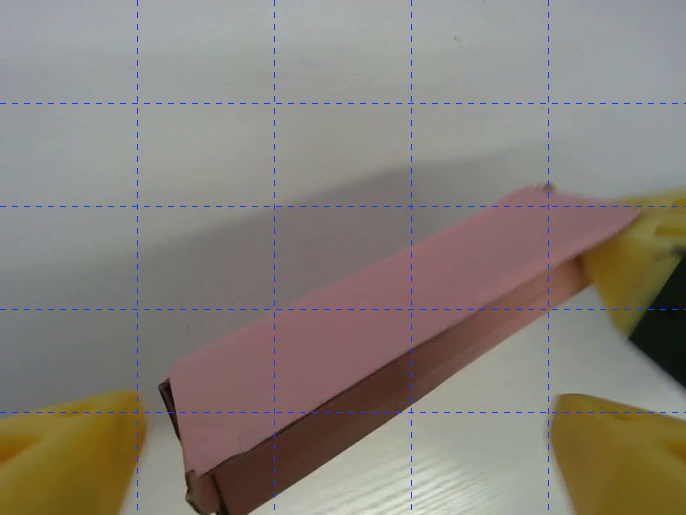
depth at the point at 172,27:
25.4 cm.
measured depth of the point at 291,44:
27.4 cm.
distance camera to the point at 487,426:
23.5 cm.
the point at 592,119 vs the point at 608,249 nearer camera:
The point at 608,249.
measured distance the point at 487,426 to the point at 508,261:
15.1 cm.
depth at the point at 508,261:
12.1 cm.
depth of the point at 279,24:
27.6 cm.
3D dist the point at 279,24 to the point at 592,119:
25.2 cm.
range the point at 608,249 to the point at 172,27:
26.3 cm.
